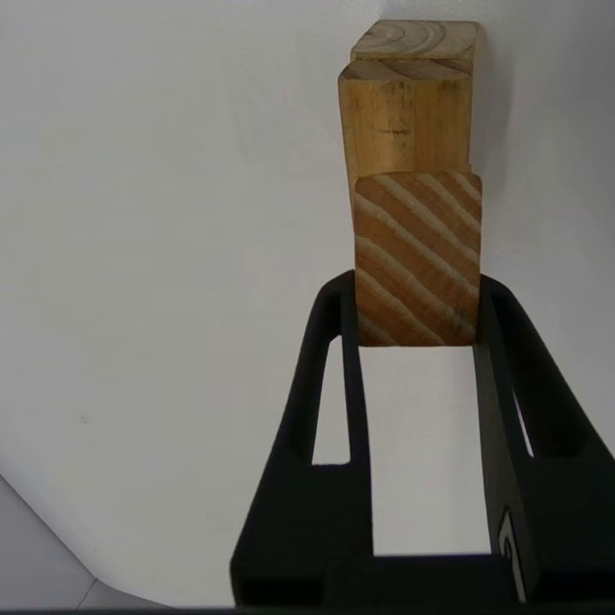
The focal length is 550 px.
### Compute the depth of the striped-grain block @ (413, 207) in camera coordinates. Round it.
Roughly 4 inches.

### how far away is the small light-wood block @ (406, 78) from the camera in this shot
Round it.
Roughly 5 inches.

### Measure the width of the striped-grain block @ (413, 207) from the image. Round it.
Roughly 1 inch.

